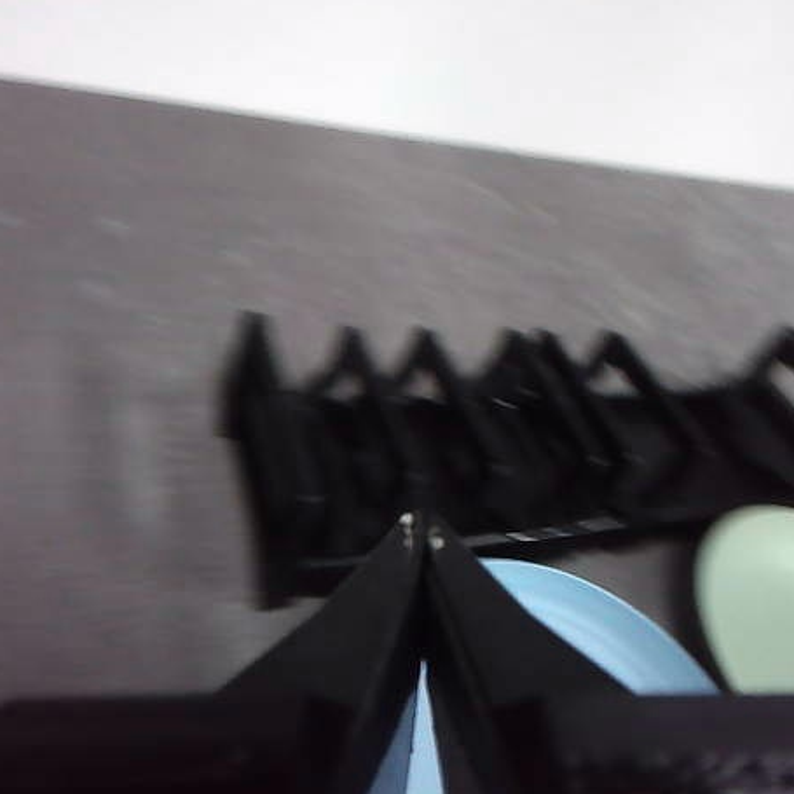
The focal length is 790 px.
The correct sideways move for the gripper to line up with the blue plate @ (583, 623) is to the right.
To align with the gripper, the plate rack @ (550, 444) must be shifted in the image frame to the left.
The vertical direction in the picture that takes the blue plate @ (583, 623) to the plate rack @ (550, 444) is up.
